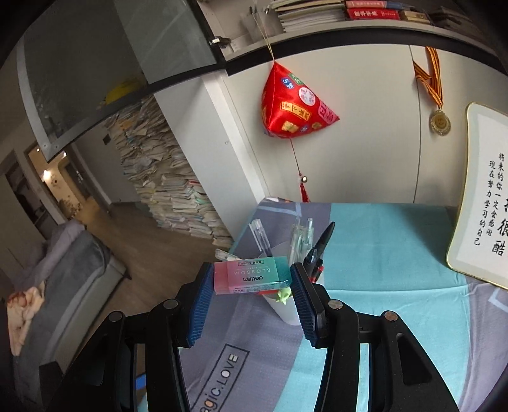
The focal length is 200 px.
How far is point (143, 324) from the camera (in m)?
0.066
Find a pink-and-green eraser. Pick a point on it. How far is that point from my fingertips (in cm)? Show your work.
Where the fingertips would meet: at (254, 270), depth ~ 12.9 cm
Pink-and-green eraser: at (252, 275), depth ~ 11.5 cm
Forward = object depth - fingertip depth = 11.5 - 12.9 = -1.4 cm
Right of the fingertips ~ -0.1 cm
Down from the fingertips ~ -0.1 cm
Distance = sqrt(forward**2 + right**2 + down**2) = sqrt((-1.4)**2 + (-0.1)**2 + (-0.1)**2) = 1.4 cm
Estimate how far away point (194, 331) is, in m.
0.070
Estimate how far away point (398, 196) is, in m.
0.475
